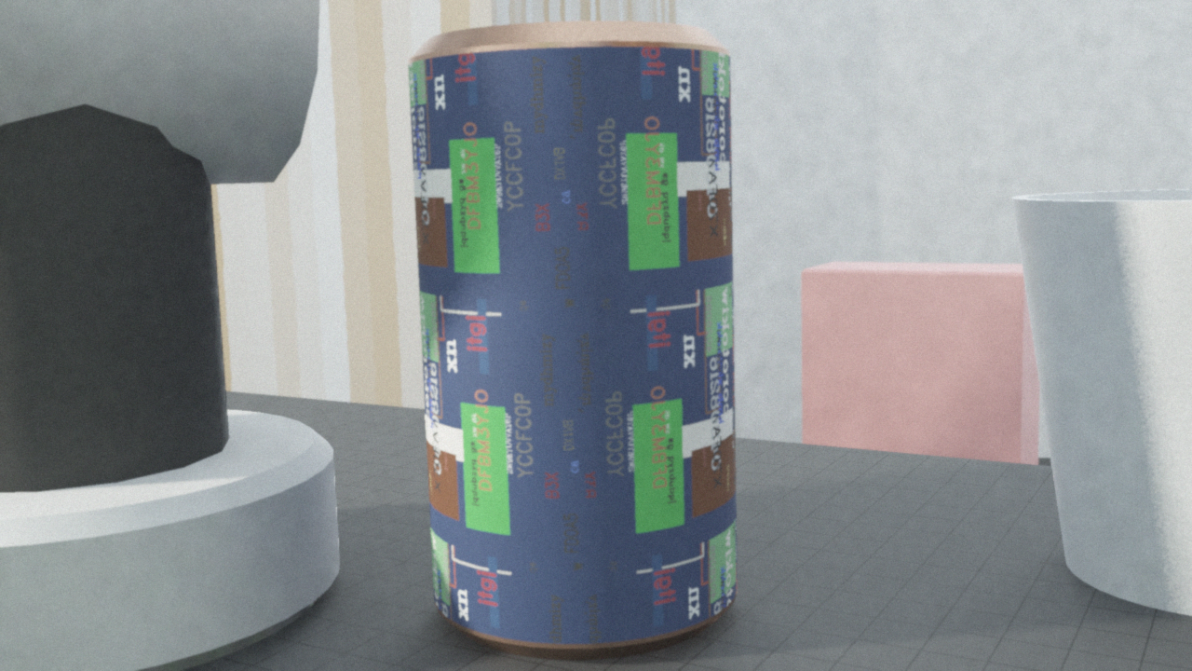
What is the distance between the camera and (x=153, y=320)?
0.809 feet

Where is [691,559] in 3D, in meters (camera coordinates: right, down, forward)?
(0.019, 0.044, 0.236)

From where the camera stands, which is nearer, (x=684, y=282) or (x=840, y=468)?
(x=684, y=282)

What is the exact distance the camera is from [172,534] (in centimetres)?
22.8

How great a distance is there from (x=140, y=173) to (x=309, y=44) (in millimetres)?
44

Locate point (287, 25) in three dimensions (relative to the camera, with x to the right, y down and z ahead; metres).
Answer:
(-0.064, -0.064, 0.247)

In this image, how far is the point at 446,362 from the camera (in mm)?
234

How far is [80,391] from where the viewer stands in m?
0.238

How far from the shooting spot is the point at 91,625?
0.221m

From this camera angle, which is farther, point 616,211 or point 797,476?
point 797,476

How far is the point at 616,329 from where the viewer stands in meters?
0.222

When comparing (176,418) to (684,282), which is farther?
(176,418)

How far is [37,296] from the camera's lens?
0.233 m

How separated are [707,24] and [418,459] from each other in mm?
3152

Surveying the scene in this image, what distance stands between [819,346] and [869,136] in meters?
1.874

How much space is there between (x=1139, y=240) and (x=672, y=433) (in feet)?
0.325

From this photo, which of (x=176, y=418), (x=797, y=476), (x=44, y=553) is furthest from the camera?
(x=797, y=476)

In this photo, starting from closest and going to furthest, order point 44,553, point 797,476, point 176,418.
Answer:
point 44,553 → point 176,418 → point 797,476

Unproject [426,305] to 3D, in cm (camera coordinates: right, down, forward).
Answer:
(-3.4, -0.6, 24.0)

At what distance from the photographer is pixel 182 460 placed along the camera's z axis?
25.4 centimetres

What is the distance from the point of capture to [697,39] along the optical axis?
22.7 centimetres

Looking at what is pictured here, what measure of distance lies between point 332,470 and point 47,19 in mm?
113

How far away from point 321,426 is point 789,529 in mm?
218
